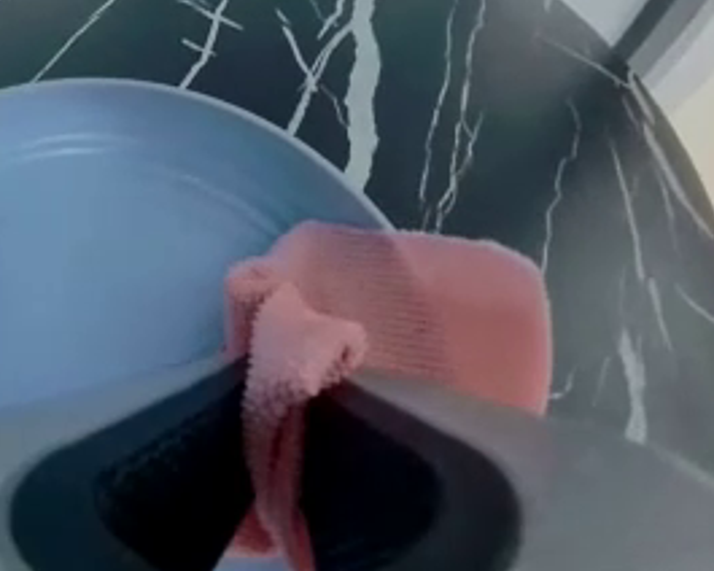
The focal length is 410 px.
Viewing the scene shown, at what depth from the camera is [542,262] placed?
18.5 centimetres

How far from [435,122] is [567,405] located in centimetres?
14.4

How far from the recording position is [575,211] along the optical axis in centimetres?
20.2

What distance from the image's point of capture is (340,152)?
0.590 feet

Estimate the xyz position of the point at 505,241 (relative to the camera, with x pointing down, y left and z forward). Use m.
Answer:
(-0.018, -0.067, 0.184)

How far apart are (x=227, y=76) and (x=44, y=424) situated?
17.8cm

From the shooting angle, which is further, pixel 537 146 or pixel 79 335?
pixel 537 146

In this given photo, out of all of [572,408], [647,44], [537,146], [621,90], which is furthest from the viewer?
[647,44]

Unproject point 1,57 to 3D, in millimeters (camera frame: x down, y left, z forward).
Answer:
(-113, 197, 146)

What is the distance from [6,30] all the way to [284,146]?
8.08 inches

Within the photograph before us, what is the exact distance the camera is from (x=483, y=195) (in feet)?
0.626

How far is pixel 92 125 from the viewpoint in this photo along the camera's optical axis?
12.6 cm

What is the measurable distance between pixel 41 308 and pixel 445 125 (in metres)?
0.202

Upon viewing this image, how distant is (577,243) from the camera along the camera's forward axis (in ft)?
0.639

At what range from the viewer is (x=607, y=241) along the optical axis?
0.659ft

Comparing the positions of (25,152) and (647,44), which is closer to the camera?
(25,152)

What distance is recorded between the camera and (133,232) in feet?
0.446

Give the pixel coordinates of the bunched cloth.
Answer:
[400,294]
